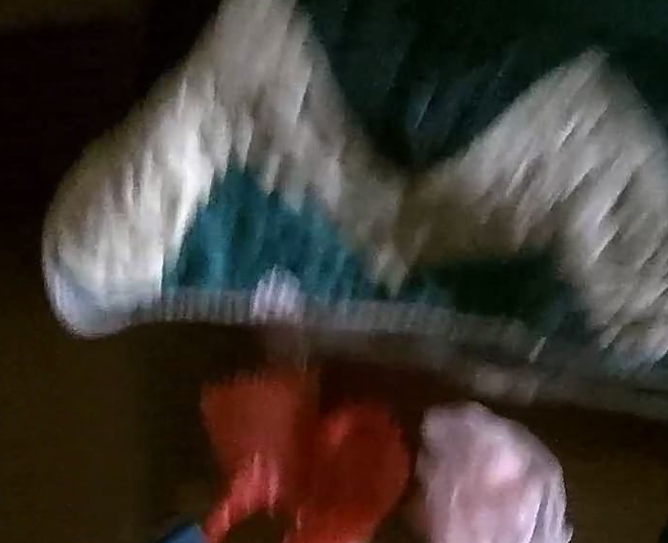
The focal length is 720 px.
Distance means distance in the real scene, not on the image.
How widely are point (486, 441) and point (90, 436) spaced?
1.052ft

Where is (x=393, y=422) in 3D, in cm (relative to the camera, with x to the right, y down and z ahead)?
(4.7, 12.1, 57.5)

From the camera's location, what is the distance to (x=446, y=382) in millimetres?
604

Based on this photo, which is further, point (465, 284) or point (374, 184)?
point (465, 284)

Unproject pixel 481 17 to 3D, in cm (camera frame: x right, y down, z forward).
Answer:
(5.6, -10.2, 27.3)

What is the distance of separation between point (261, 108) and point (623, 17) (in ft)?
0.48

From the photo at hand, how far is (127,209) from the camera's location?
31.9 cm

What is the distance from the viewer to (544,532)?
519mm

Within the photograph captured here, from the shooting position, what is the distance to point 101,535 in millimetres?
537

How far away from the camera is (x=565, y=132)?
26.1 centimetres

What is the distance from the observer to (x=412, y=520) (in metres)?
0.53

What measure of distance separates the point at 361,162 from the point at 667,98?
12.8 cm

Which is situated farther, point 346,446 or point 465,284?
point 346,446

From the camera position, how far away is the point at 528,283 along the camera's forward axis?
336 mm

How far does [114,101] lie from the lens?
71.2 centimetres

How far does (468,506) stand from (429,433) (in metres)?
0.06

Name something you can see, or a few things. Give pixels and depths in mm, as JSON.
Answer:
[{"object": "red crumpled wrapper", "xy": [310, 481], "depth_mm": 531}]

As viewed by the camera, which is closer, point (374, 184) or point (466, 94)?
point (466, 94)
